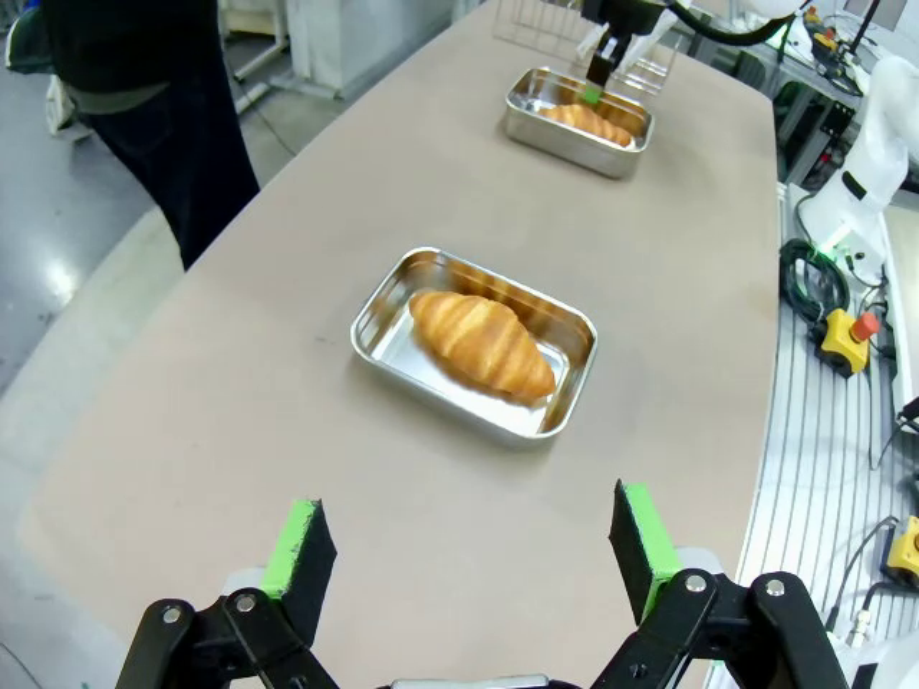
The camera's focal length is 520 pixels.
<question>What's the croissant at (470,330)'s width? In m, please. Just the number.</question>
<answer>0.071</answer>
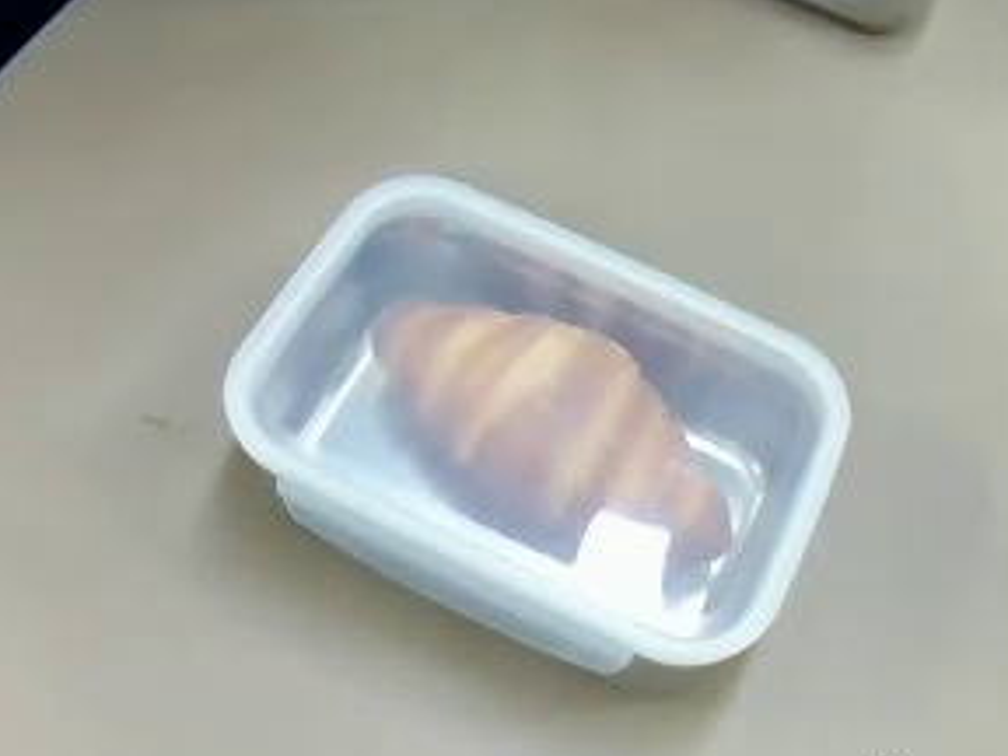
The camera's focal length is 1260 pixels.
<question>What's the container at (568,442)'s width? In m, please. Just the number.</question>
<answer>0.206</answer>
